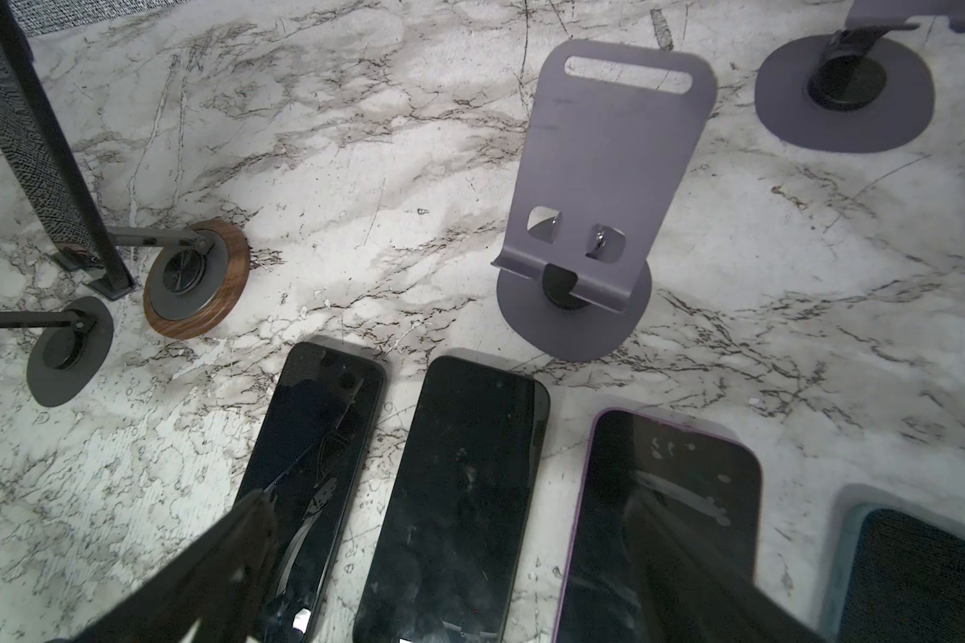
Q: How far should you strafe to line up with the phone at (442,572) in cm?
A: left by 0.6
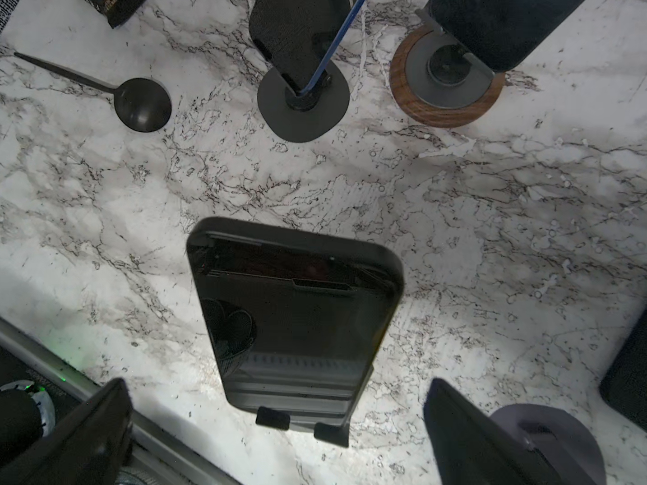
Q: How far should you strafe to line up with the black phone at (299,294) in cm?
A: right by 0.6
